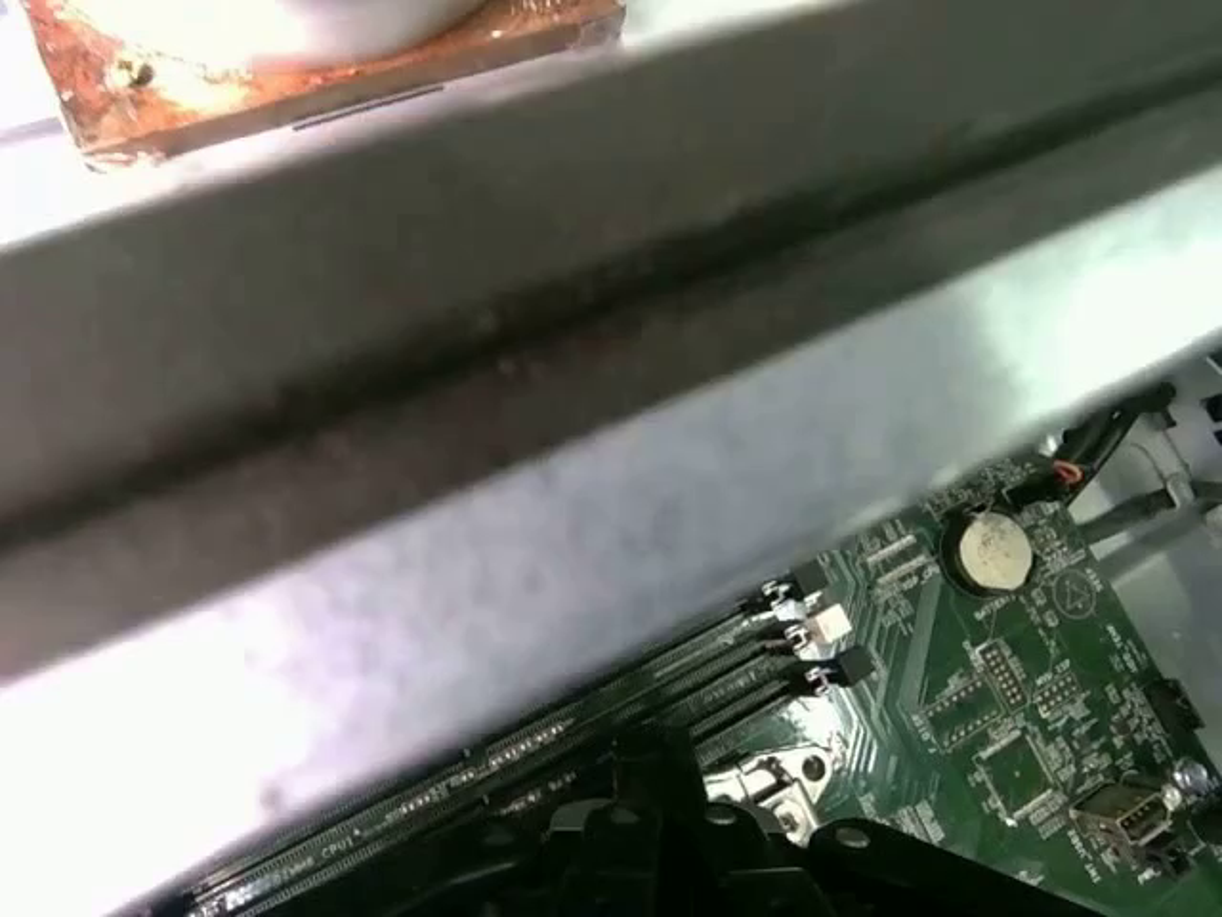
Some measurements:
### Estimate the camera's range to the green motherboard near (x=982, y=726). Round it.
about 18 cm

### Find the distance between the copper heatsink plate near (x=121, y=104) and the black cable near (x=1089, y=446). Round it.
about 28 cm

